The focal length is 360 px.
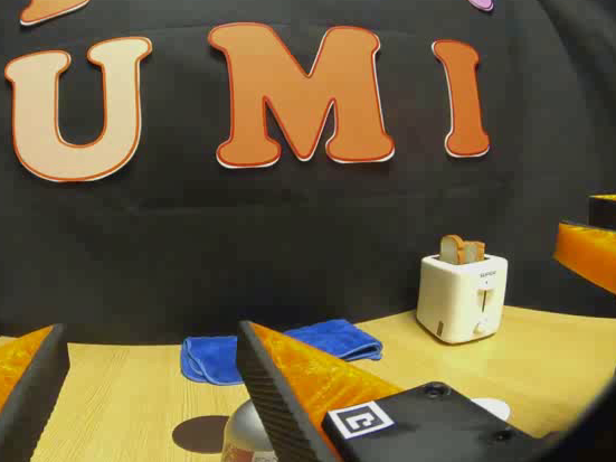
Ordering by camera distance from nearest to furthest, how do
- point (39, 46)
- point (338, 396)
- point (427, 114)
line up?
point (338, 396) < point (39, 46) < point (427, 114)

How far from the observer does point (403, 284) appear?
88.4 cm

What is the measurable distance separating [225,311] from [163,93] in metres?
0.520

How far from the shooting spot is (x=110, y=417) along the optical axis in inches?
15.18

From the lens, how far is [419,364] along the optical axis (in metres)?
0.610

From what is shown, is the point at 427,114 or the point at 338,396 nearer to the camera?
the point at 338,396

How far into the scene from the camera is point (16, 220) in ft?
1.710

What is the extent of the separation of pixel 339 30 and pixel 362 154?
0.330m

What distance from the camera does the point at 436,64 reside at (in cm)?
83.6

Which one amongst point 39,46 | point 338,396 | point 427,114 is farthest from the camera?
point 427,114

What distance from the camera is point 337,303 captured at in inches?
31.96

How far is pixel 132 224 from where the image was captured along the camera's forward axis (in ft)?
2.011

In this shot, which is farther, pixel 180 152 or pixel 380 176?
pixel 380 176

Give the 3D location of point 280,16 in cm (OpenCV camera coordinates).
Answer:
(-1.4, -53.9, 68.6)

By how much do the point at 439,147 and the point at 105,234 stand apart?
808 millimetres

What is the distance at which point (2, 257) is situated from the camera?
20.34 inches

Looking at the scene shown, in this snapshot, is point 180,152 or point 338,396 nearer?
point 338,396

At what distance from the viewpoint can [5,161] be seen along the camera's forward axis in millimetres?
502

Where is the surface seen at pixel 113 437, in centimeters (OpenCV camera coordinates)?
(-19.8, 31.4, 34.1)

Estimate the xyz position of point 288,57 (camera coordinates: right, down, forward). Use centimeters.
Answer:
(-1.2, -40.6, 68.4)

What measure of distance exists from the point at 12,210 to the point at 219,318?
0.497m

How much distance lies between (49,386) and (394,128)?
822 mm

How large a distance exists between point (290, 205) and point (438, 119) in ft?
1.559
